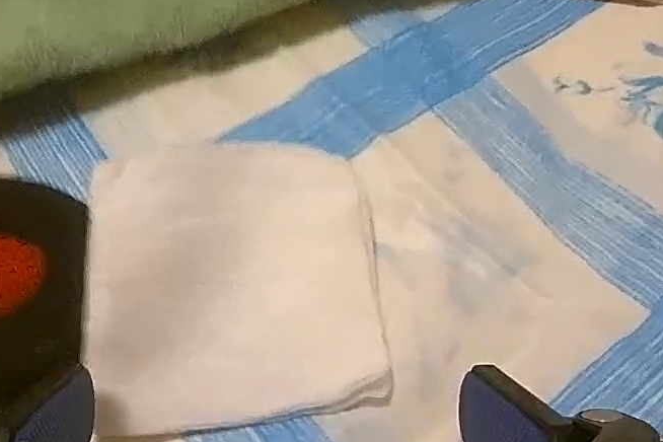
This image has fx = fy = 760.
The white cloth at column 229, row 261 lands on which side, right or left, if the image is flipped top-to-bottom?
Left
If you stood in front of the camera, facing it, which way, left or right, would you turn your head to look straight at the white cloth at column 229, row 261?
Right
